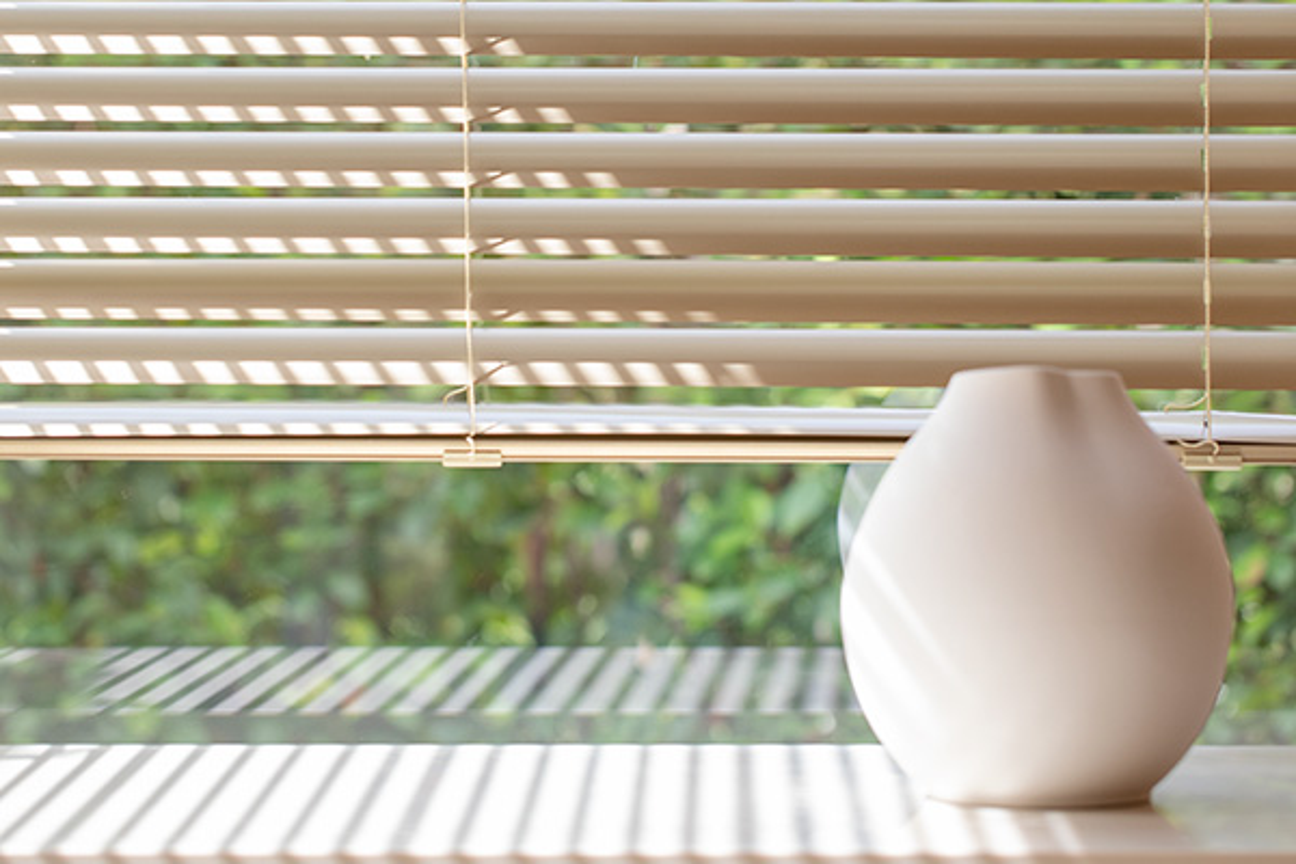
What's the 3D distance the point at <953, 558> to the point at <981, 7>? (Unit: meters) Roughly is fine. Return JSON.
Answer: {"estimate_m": 0.3}
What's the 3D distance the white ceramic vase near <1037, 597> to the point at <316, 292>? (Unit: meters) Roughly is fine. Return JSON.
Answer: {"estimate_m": 0.4}
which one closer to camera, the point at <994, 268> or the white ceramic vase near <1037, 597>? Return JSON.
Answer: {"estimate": "white ceramic vase near <1037, 597>"}
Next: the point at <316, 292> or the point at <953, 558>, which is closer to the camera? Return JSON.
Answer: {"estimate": "point at <953, 558>"}
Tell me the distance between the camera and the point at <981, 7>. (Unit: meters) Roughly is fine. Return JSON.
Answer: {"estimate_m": 1.2}
